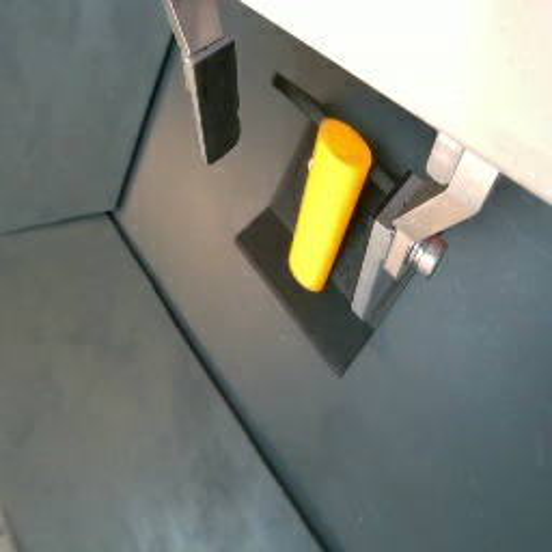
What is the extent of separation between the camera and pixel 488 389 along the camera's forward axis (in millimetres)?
231

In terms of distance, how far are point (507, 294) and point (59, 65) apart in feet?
1.397

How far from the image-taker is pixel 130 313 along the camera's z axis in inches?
14.76

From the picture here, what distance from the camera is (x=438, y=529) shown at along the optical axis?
256 mm

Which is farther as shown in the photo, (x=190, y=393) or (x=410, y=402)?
(x=190, y=393)

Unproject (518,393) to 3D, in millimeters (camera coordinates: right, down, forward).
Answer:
(166, 59, 222)

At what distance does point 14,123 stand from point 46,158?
0.037m

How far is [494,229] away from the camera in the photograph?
22.0 centimetres

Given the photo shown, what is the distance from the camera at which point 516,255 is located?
0.707 feet

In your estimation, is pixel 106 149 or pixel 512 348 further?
pixel 106 149

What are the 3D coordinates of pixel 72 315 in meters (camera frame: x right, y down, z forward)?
(-0.221, 0.034, 0.375)

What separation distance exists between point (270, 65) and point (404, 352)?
0.211 m

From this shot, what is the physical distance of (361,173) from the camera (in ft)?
0.615

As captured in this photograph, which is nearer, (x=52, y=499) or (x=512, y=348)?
(x=512, y=348)

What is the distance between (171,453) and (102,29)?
321mm

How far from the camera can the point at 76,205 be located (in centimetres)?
40.4

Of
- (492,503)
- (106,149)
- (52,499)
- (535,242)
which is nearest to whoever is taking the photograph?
(535,242)

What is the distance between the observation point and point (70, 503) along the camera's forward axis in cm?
31.2

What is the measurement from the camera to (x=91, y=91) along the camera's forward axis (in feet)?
1.157

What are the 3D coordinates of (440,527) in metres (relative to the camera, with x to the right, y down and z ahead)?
(0.131, 0.145, 0.255)

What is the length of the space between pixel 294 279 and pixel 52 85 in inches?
11.74

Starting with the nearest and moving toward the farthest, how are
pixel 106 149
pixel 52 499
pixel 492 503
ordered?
pixel 492 503 → pixel 52 499 → pixel 106 149

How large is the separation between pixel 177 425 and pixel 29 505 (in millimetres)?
144
